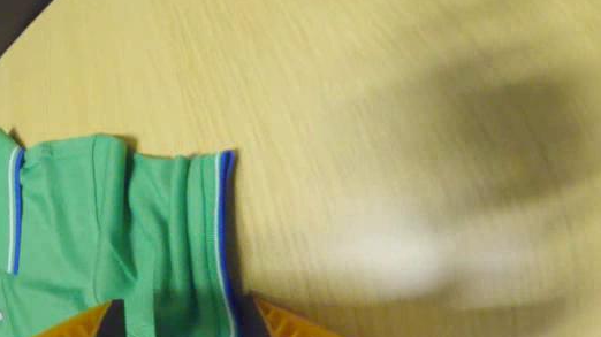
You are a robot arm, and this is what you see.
Pick the farther one: the surface at (135,234) or the table @ (387,63).
=> The surface at (135,234)
The shirt @ (65,224) nearer to the lens than the surface at (327,71)? Yes or no?
=> No
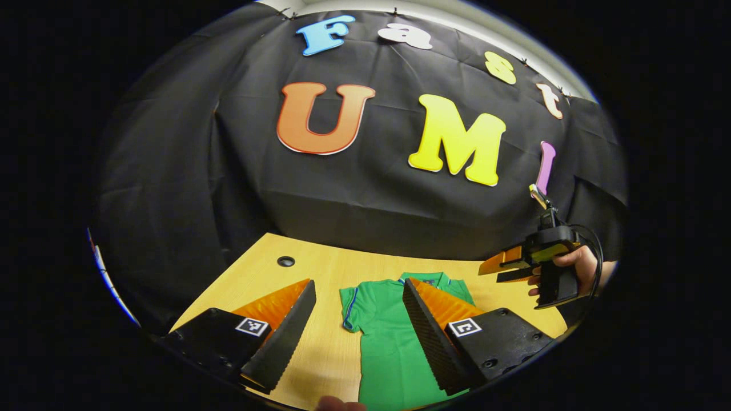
Pick the farther one: the shirt @ (388,348) or the table @ (320,274).
=> The table
The surface at (494,307) nearer to the lens than the surface at (498,113)? Yes or no?
=> Yes
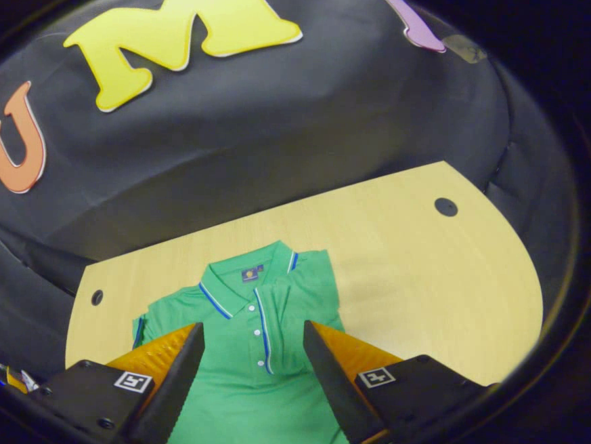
Pick the farther one: the surface at (280,165) or the green polo shirt @ (248,382).
=> The surface at (280,165)
The surface at (105,255) nearer to the lens than the wooden table @ (410,280)? Yes or no?
=> No
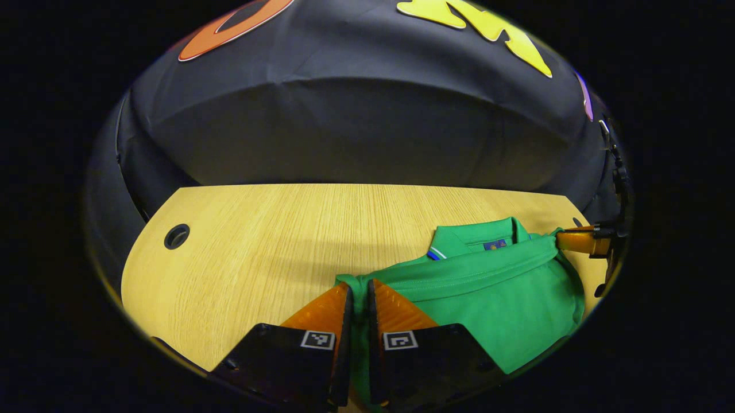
Pick the farther one: the surface at (239,102) or the green shirt @ (505,304).
=> The surface at (239,102)
The surface at (239,282) nearer to the lens than the wooden bench @ (258,246)? Yes or no?
=> Yes
